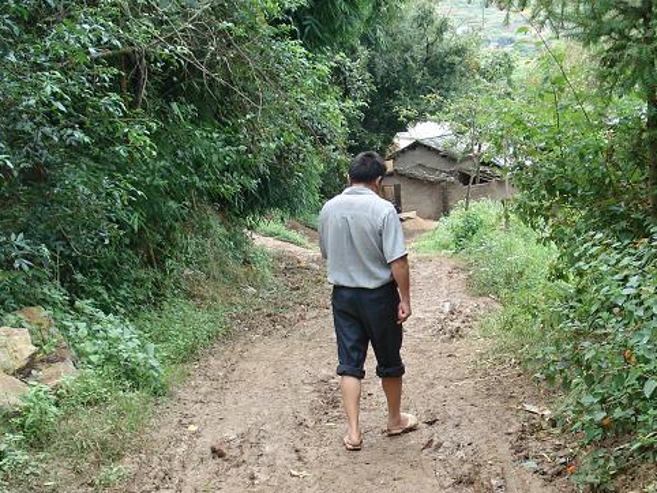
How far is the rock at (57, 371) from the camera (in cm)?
671.5
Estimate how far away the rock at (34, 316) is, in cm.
739.8
